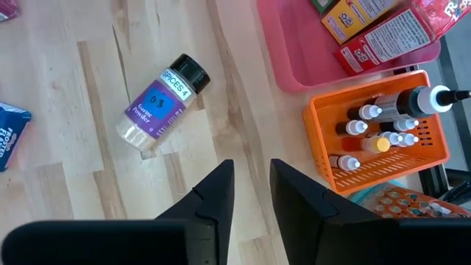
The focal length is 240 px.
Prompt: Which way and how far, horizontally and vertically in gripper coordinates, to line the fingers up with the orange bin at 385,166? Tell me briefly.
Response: Shift 175 millimetres to the right and 87 millimetres down.

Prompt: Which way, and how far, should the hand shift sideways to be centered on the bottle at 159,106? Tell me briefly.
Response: About 89 millimetres to the left, I think.

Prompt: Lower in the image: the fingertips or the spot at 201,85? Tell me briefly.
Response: In the image, the fingertips appear lower than the spot at 201,85.

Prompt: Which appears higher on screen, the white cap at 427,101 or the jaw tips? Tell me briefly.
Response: The white cap at 427,101 is higher in the photo.

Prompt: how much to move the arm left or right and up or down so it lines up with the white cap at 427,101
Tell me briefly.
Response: Just 182 millimetres to the right and 1 millimetre up.

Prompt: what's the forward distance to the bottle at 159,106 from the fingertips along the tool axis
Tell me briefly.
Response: 145 millimetres along the approach axis.

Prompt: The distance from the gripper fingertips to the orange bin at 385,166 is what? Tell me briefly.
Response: Around 255 millimetres, I'd say.

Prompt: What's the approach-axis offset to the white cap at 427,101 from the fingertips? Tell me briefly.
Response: Still 136 millimetres.

